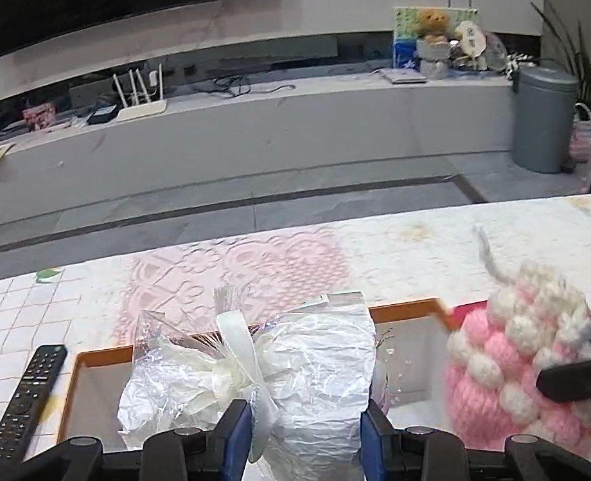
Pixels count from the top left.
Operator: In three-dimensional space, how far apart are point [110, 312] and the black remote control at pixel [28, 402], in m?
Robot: The Euclidean distance from point [110, 312] to the black remote control at pixel [28, 402] measures 0.16 meters.
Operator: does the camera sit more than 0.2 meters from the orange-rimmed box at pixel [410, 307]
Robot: yes
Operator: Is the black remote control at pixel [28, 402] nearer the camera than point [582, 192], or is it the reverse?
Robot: When the black remote control at pixel [28, 402] and point [582, 192] are compared by distance to the camera, the closer is the black remote control at pixel [28, 402].
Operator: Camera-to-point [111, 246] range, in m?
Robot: Point [111, 246] appears at a camera distance of 1.50 meters.
